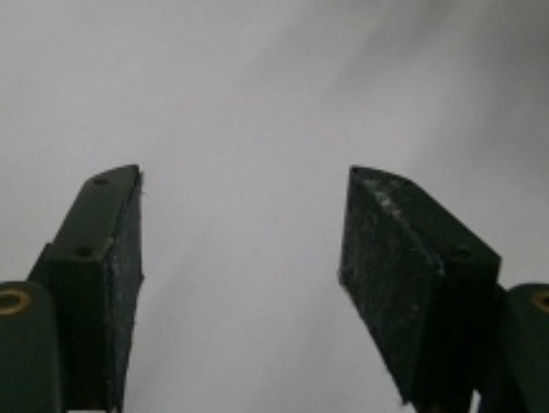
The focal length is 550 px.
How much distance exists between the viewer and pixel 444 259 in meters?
0.076

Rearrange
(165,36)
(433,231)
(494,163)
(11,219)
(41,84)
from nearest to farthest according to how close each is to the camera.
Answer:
(433,231), (11,219), (41,84), (165,36), (494,163)

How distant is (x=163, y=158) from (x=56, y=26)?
0.206 feet

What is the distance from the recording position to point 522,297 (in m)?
0.076

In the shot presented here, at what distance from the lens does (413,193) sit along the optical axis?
0.095 meters

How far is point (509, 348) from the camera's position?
0.072m

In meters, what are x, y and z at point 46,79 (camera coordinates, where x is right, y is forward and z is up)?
(-0.076, 0.174, 0.042)

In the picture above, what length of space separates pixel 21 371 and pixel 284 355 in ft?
0.372

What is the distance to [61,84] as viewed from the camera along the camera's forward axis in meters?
0.175

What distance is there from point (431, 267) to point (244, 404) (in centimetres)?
9.3

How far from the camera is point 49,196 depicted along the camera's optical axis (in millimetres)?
157

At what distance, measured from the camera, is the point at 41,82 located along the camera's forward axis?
17.3 cm

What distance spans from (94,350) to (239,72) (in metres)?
0.148

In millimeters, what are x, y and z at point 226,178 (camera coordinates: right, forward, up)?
(-16, 183, 9)

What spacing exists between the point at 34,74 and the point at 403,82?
0.145m

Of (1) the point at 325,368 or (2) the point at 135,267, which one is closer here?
(2) the point at 135,267

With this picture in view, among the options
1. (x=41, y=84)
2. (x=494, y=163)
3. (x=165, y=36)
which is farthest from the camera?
(x=494, y=163)

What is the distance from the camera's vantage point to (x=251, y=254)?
0.174 metres

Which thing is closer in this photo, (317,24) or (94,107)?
(94,107)

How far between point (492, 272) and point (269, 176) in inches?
4.66

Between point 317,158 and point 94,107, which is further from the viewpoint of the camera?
point 317,158

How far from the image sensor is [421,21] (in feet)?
0.834

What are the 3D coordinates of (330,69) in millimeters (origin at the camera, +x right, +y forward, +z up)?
(21, 222, 54)
